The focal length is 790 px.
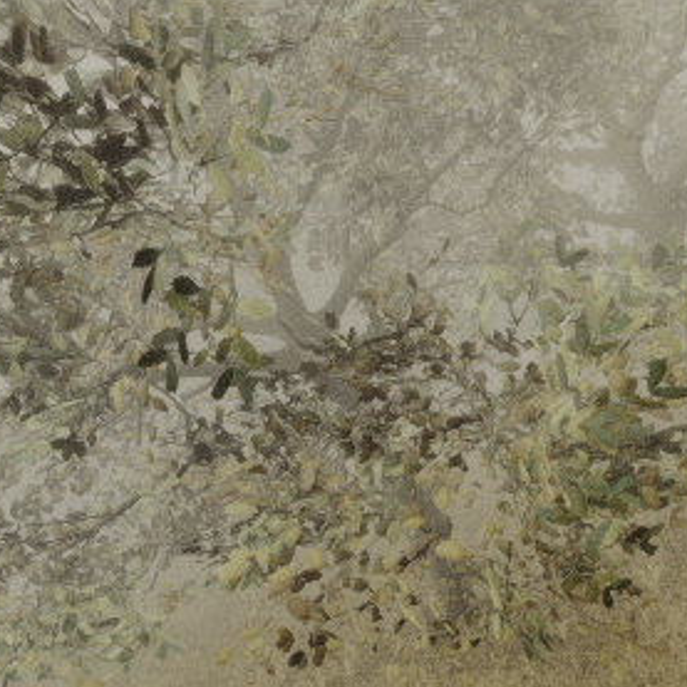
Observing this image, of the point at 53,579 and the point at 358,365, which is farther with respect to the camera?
the point at 53,579

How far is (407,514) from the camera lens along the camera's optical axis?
17.3 feet

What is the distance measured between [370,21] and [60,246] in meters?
2.15

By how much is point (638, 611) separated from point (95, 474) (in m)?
8.42

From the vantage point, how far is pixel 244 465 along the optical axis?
6.43 m

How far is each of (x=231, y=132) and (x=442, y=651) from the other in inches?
167

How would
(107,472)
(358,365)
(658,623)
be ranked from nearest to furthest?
(358,365), (658,623), (107,472)

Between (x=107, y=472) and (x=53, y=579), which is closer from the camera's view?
(x=53, y=579)

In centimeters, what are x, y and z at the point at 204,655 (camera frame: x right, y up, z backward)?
(-246, -547, -1349)

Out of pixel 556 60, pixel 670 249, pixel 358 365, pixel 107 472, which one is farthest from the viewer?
pixel 107 472

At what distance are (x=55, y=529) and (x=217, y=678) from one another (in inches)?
179

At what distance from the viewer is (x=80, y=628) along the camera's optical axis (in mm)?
6607

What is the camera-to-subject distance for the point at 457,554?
4714mm

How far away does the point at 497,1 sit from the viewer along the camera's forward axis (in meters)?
7.76

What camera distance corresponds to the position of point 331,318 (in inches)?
234

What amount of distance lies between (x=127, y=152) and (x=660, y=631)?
6.24 meters

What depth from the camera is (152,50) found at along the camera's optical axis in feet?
10.8

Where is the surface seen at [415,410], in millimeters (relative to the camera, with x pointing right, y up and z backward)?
(541, -543, -6310)

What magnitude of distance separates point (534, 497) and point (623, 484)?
524mm

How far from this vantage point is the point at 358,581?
6.11 meters

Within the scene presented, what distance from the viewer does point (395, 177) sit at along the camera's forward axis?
9160 mm

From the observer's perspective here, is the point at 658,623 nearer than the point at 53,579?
Yes

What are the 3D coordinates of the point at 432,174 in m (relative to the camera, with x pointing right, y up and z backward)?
(1.11, 2.16, -10.49)
